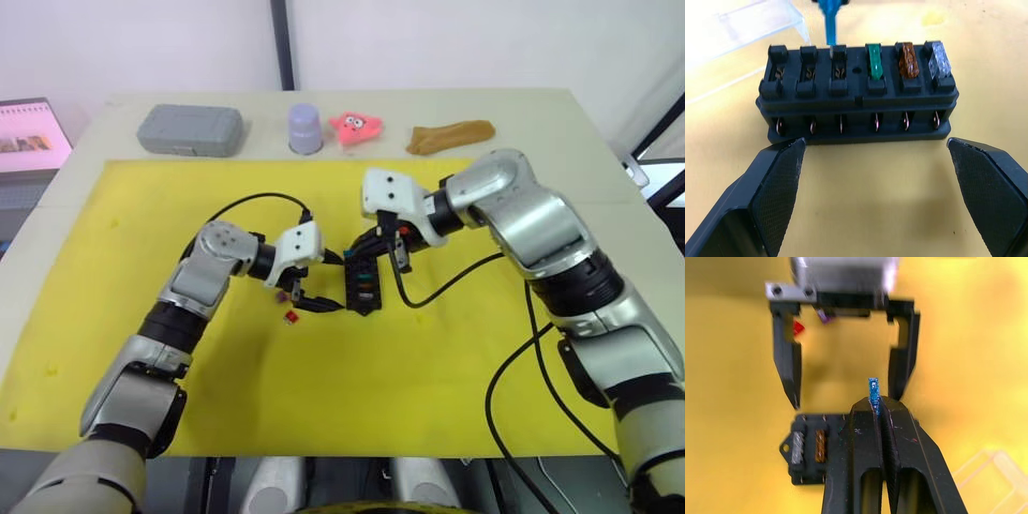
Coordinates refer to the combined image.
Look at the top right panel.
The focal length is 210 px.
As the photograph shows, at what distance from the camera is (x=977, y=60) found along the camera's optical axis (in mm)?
144

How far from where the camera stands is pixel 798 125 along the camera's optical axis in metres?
0.11

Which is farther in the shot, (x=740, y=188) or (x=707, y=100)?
(x=707, y=100)

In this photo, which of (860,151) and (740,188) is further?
(860,151)

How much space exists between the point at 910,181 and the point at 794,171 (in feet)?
0.18

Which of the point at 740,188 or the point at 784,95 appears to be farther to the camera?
the point at 784,95

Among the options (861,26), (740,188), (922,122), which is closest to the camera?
(740,188)

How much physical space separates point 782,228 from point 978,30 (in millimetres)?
185

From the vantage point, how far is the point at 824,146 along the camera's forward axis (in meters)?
0.12

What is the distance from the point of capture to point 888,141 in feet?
0.37

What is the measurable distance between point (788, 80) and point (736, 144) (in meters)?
0.05

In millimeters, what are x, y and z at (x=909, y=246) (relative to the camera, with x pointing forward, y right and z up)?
(89, 22, -50)

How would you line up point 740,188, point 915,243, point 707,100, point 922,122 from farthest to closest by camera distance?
point 707,100
point 922,122
point 915,243
point 740,188

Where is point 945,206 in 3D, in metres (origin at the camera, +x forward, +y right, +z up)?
(0.096, 0.041, -0.036)

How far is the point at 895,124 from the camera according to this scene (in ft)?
0.36

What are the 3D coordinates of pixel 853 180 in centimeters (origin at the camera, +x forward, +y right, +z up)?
(10.6, -0.2, -2.6)

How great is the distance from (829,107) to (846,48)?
0.107 ft

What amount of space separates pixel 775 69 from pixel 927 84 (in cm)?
7.6

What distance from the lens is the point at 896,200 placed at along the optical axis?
0.325ft

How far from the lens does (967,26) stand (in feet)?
0.54

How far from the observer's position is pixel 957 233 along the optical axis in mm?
89

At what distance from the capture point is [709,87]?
0.453ft

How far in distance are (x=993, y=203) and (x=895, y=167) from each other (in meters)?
0.05
